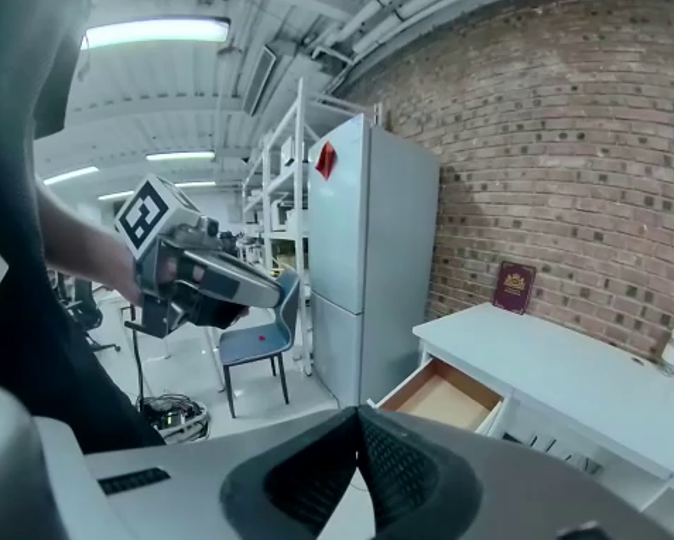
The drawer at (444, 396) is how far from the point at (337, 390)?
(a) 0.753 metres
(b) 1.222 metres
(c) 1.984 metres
(a) 0.753 metres
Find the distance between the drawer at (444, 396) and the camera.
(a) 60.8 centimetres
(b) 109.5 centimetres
(a) 60.8 centimetres
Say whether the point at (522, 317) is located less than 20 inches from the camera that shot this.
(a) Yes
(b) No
(b) No
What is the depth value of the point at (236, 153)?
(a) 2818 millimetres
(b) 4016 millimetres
(b) 4016 millimetres
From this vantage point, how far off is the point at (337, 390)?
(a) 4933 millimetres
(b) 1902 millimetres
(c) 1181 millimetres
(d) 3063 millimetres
(c) 1181 millimetres
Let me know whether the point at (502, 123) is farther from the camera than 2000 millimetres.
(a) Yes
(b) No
(b) No
